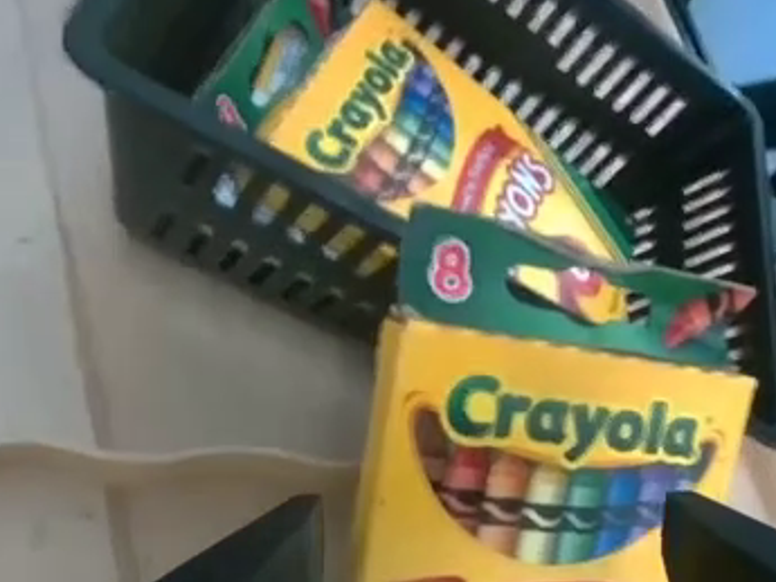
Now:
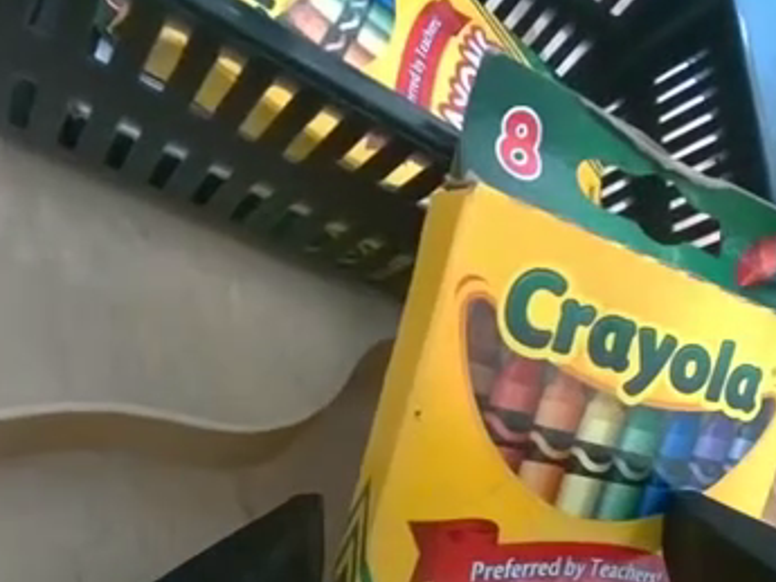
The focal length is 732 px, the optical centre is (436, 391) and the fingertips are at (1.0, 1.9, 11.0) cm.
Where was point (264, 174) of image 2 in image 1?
[337, 281]
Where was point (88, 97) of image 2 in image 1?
[212, 225]
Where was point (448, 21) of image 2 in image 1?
[500, 146]
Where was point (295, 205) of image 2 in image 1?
[361, 303]
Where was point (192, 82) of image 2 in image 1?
[297, 216]
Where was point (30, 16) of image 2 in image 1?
[183, 177]
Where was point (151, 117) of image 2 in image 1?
[258, 241]
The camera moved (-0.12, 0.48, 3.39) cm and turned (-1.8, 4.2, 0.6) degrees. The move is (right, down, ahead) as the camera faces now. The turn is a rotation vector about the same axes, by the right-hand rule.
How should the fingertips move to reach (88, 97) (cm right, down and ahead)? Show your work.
Match in image 1: (212, 225)
Lens distortion: small
Without the rotation = (212, 225) rotated by (1.8, -4.2, -0.6) degrees = (148, 199)
Parallax in y = 199 - 97 = 102 px
Pixels from centre = 199 - 391 = -192 px
Depth = (focal length * move down - pixels from centre * move ahead) / parallax = (732 * 0.48 - (-192) * 3.39) / 102 = (351.36 - (-650.88)) / 102 = 1002.24 / 102 = 9.8 cm
Right of the camera = (x - centre x) * depth / focal length = (88 - 436) * 9.8 / 732 = -4.7 cm
Down from the camera = (y - centre y) * depth / focal length = (97 - 391) * 9.8 / 732 = -3.9 cm
Offset = (right, down, depth) - fingertips = (-4.7, -3.9, 9.8) - (1.0, 1.9, 11.0) = (-5.7, -5.8, -1.2) cm
Is that point where the fingertips would close? no
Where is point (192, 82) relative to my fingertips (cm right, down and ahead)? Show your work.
Match in image 1: (297, 216)
Lens distortion: small
Without the rotation = (297, 216) rotated by (1.8, -4.2, -0.6) degrees = (237, 190)
Parallax in y = 190 - 82 = 108 px
Pixels from centre = 190 - 391 = -201 px
Depth = (focal length * move down - pixels from centre * move ahead) / parallax = (732 * 0.48 - (-201) * 3.39) / 108 = (351.36 - (-681.39)) / 108 = 1032.75 / 108 = 9.6 cm
Right of the camera = (x - centre x) * depth / focal length = (192 - 436) * 9.6 / 732 = -3.2 cm
Down from the camera = (y - centre y) * depth / focal length = (82 - 391) * 9.6 / 732 = -4.1 cm
Offset = (right, down, depth) - fingertips = (-3.2, -4.1, 9.6) - (1.0, 1.9, 11.0) = (-4.2, -6.0, -1.4) cm
Is that point where the fingertips would close? no
